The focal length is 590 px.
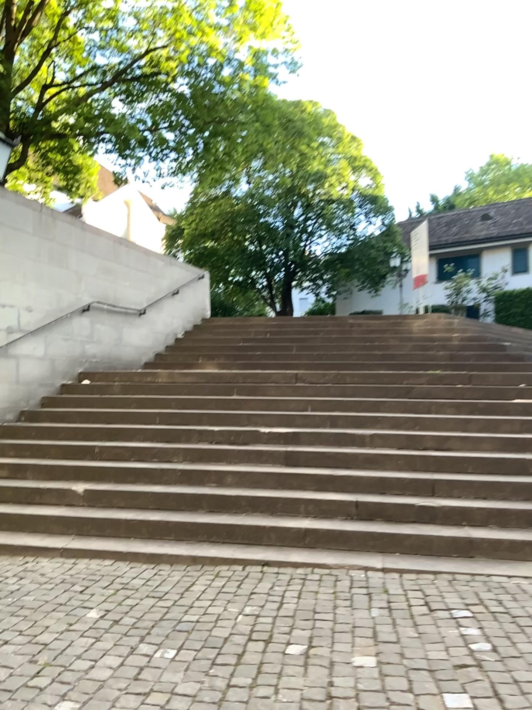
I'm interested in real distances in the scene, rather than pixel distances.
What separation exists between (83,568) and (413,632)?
2.32 metres

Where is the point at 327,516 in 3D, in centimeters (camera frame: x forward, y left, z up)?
(462, -49, -132)

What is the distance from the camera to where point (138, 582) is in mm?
3861

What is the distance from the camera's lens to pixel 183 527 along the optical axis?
4.75 metres

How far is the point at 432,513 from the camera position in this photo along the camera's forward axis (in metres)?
4.47

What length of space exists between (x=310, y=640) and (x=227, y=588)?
88 cm

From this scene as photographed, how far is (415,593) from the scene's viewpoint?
141 inches

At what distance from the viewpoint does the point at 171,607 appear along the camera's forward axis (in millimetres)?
3447

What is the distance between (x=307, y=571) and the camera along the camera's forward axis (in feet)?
13.2

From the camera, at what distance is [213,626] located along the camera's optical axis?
3.18m

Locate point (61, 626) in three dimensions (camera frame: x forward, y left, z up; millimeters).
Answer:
(3207, 1109, -1519)

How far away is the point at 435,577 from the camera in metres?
3.86

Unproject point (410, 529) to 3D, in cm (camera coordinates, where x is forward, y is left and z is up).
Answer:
(432, -106, -133)

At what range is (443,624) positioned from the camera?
10.3 feet
